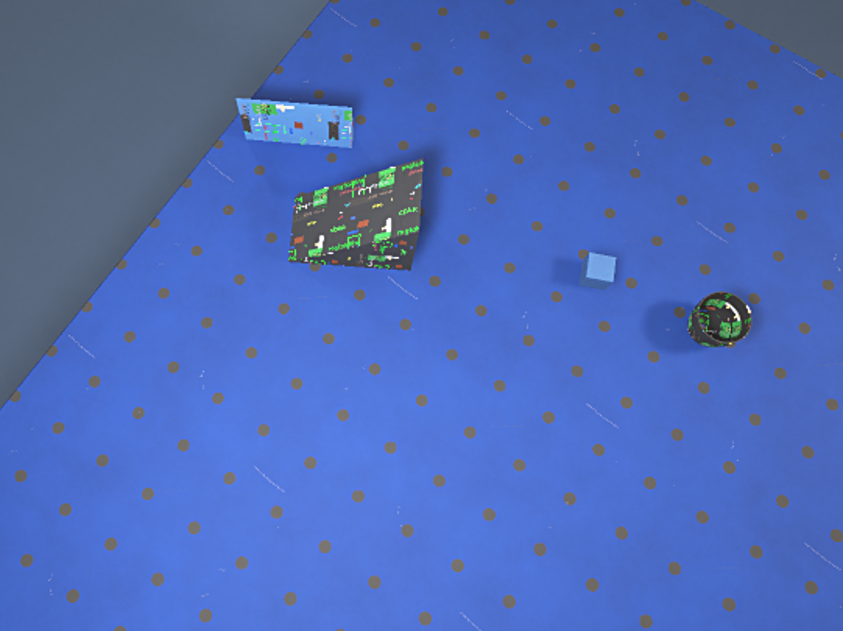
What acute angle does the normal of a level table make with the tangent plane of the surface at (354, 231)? 50°
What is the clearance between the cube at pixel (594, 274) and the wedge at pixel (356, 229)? 161 mm
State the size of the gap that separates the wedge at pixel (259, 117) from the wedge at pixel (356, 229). 58 mm
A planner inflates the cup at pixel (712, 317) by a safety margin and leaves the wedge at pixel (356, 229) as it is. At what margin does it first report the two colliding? 258 mm
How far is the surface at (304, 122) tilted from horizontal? 90°
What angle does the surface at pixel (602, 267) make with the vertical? 90°
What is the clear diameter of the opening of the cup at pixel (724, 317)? 46 mm
